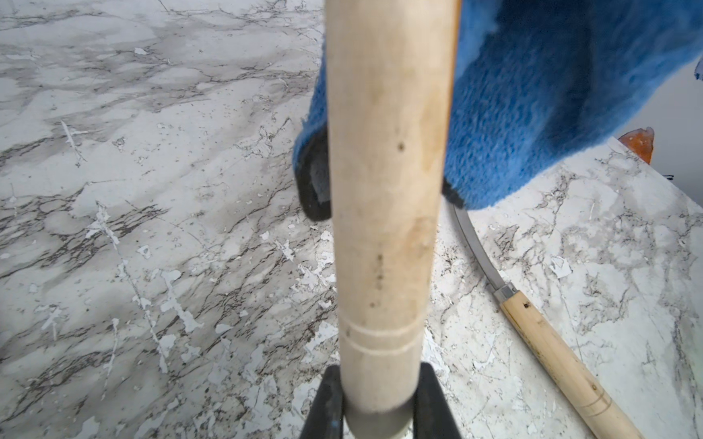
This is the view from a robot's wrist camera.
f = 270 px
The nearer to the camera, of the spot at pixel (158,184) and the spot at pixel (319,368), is the spot at pixel (319,368).
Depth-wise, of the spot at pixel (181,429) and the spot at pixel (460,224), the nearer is the spot at pixel (181,429).
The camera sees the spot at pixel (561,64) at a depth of 6.8 cm.
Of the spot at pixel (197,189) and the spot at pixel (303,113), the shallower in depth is the spot at pixel (197,189).
